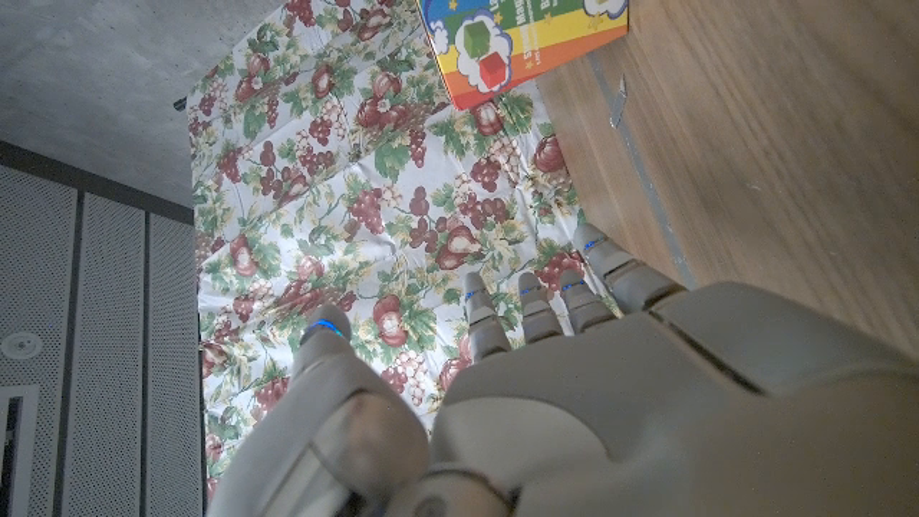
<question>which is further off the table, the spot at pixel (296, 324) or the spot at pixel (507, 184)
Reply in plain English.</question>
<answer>Of the spot at pixel (296, 324) and the spot at pixel (507, 184), the spot at pixel (296, 324) is higher.</answer>
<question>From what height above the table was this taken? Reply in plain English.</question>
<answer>The camera is 10.5 centimetres above the table.</answer>
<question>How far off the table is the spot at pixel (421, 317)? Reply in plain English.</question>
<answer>Relative to the table, the height of the spot at pixel (421, 317) is 30.2 centimetres.</answer>
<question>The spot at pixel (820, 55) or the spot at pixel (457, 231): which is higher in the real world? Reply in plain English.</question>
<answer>Of the spot at pixel (820, 55) and the spot at pixel (457, 231), the spot at pixel (457, 231) is higher.</answer>
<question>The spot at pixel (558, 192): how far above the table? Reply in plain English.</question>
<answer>The spot at pixel (558, 192) is 2.7 centimetres above the table.</answer>
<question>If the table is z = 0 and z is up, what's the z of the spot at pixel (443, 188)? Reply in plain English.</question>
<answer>Measured up from the table, the spot at pixel (443, 188) is at 22.1 centimetres.</answer>
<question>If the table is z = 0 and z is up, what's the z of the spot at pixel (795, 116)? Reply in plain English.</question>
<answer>The spot at pixel (795, 116) is 0.0 centimetres above the table.</answer>
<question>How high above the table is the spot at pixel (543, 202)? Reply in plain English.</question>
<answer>Measured up from the table, the spot at pixel (543, 202) is at 5.5 centimetres.</answer>
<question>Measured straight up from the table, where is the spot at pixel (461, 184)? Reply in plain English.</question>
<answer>Measured up from the table, the spot at pixel (461, 184) is at 18.6 centimetres.</answer>
